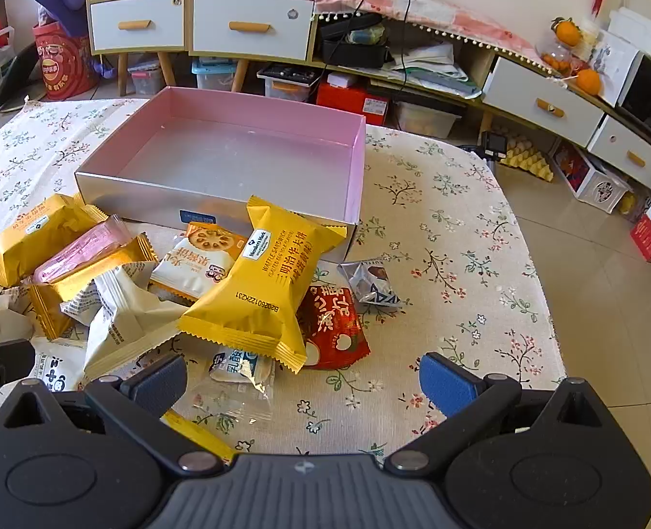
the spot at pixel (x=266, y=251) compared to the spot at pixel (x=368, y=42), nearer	The spot at pixel (x=266, y=251).
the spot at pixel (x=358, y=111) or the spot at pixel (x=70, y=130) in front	The spot at pixel (x=70, y=130).
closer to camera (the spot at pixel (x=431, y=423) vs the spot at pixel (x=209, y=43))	The spot at pixel (x=431, y=423).
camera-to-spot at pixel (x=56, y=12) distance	75.4cm.
